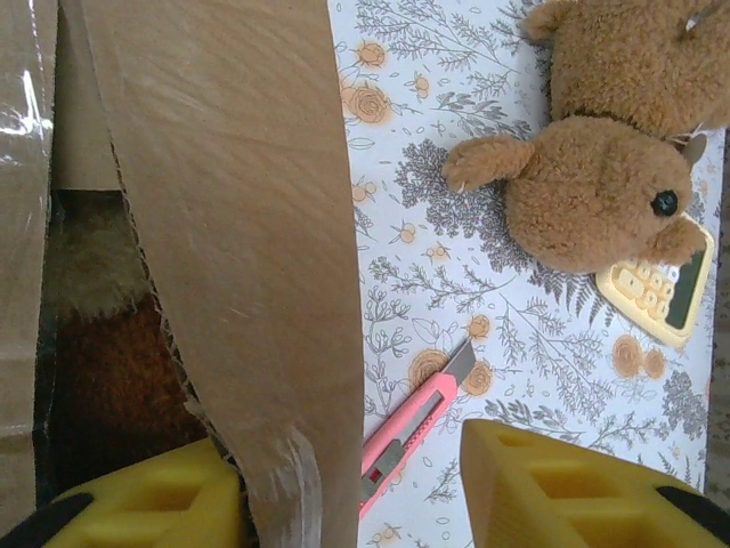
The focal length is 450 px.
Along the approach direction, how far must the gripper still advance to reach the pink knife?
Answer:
About 16.6 centimeters
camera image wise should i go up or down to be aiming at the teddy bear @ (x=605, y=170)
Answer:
Up
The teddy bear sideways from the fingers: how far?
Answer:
Right: 15.6 centimeters
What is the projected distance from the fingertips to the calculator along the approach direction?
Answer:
About 29.8 centimeters
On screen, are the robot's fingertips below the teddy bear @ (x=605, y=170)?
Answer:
Yes
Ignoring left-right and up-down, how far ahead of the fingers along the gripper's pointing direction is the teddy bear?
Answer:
About 22.1 centimeters
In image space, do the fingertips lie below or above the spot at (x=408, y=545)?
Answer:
Above
